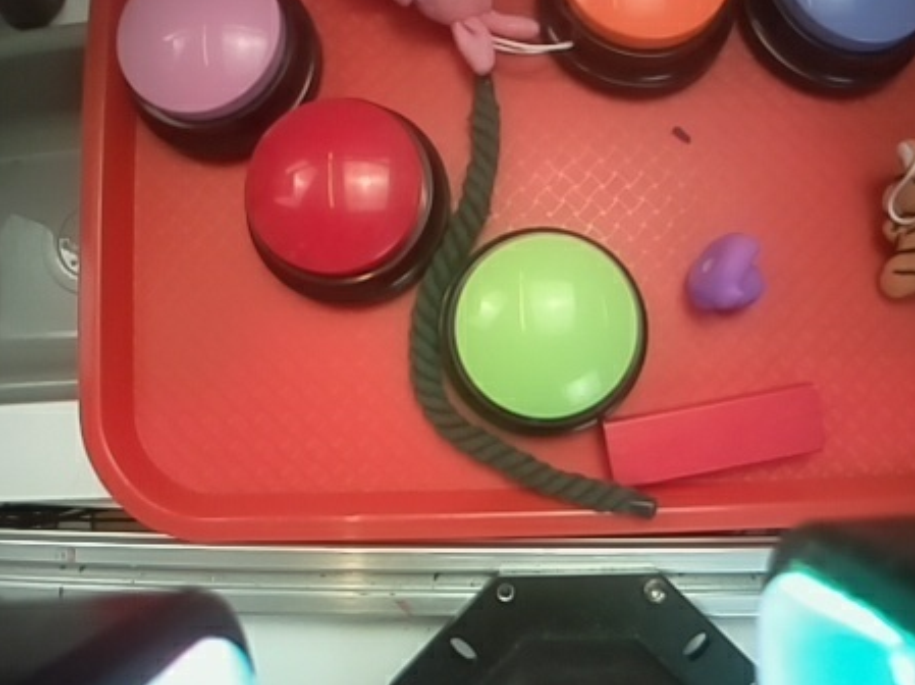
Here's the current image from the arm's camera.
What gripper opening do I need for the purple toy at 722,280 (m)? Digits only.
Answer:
0.028
